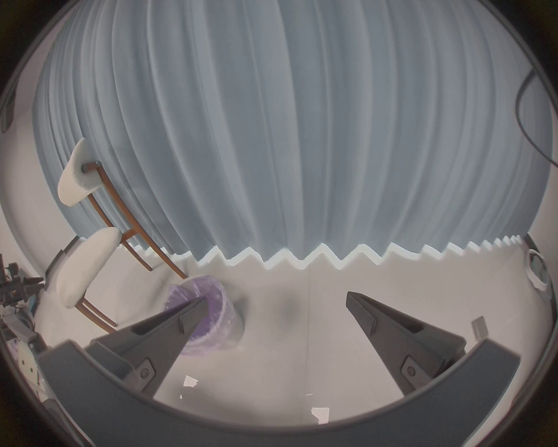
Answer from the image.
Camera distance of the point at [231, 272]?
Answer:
~732 mm
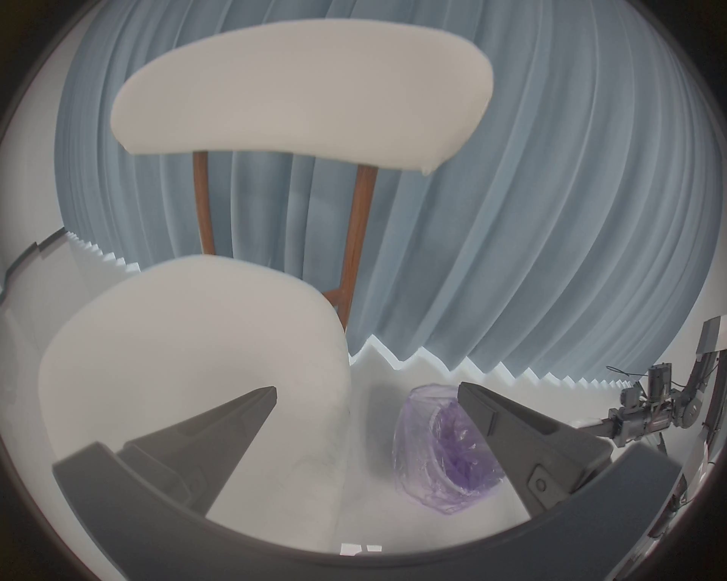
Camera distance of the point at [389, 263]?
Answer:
~515 mm
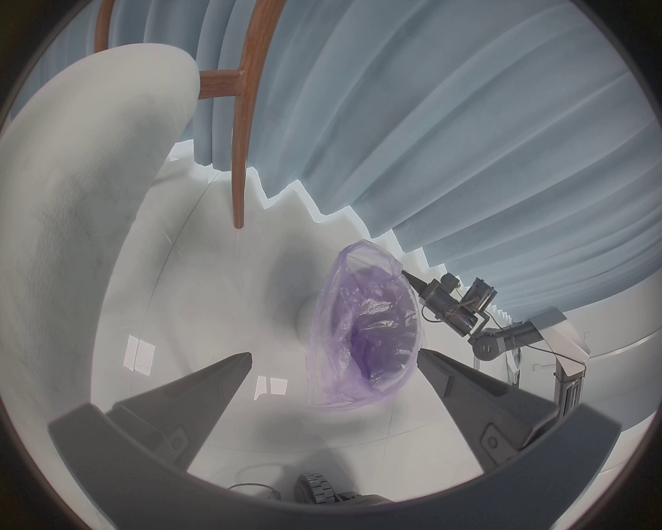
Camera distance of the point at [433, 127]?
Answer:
~330 mm
